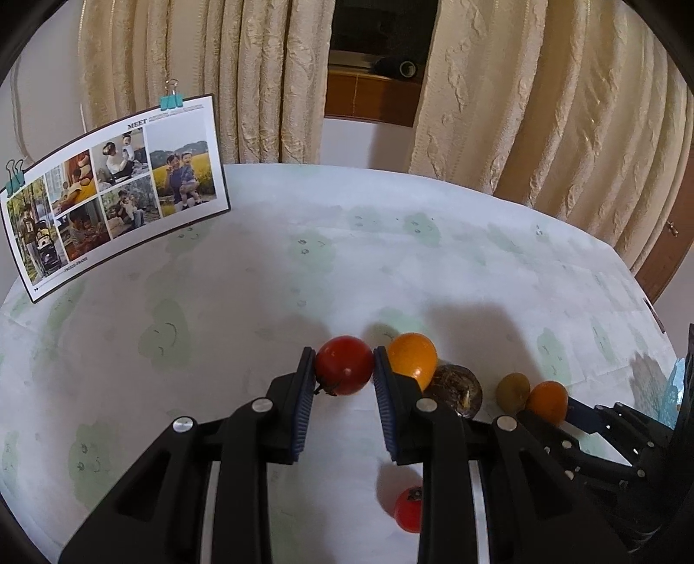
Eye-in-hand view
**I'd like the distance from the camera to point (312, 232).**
Approximately 271 mm.

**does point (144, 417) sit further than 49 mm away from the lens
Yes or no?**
Yes.

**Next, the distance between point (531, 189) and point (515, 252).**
Approximately 351 mm.

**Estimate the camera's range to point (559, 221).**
Approximately 371 mm.

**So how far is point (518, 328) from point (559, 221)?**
Approximately 333 mm.

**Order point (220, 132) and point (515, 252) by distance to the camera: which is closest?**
Point (515, 252).

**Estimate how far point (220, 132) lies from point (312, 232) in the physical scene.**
Approximately 351 mm.

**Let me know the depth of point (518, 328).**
Approximately 211 mm.

